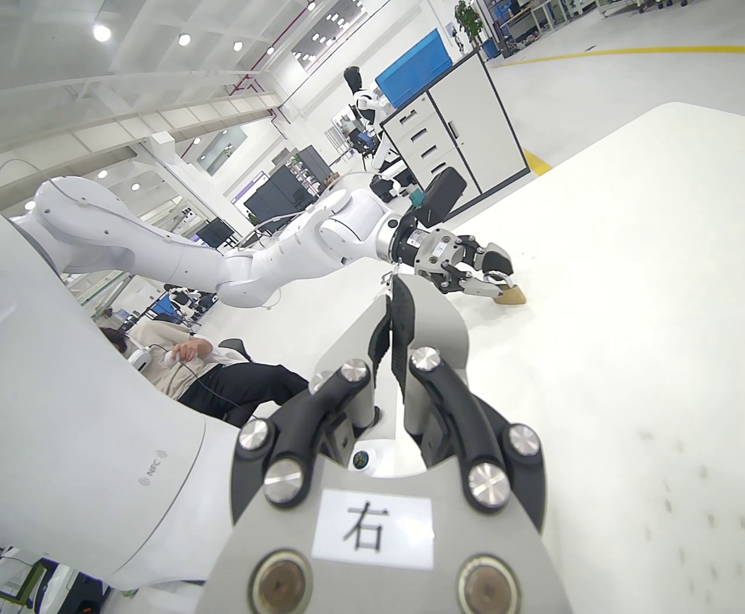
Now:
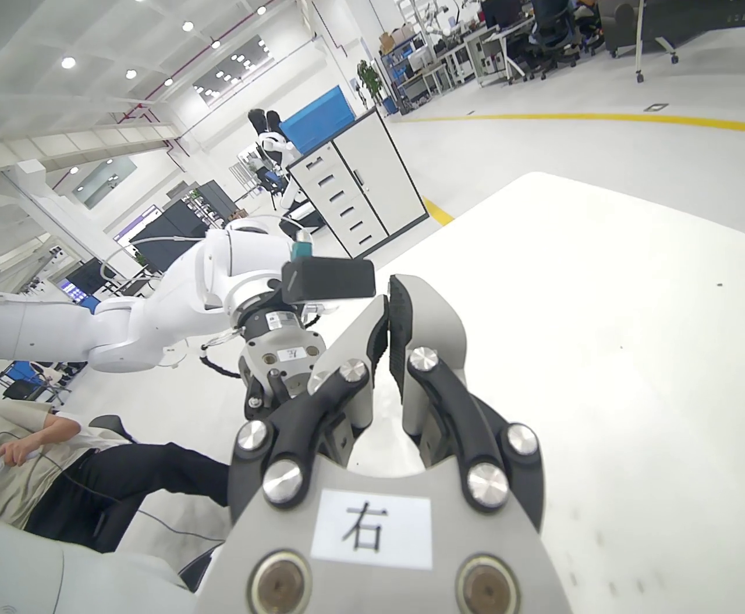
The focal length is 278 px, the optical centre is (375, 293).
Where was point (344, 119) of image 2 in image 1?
[441, 66]
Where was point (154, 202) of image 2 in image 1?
[262, 169]
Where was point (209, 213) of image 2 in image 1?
[307, 177]
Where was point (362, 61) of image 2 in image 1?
[460, 2]
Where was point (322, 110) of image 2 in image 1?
[418, 58]
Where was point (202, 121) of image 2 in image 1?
[301, 87]
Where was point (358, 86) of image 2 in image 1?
[455, 31]
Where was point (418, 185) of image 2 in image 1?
[519, 135]
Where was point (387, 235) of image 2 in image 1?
[480, 193]
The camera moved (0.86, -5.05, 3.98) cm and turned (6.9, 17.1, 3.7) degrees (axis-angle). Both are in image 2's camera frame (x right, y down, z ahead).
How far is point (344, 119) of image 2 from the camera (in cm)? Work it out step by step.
Match in image 1: (441, 66)
Lens distortion: too large to triangulate
Estimated depth ≈ 179.8 cm
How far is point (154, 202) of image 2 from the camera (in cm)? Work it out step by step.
Match in image 1: (262, 169)
Lens distortion: too large to triangulate
Estimated depth ≈ 536.7 cm
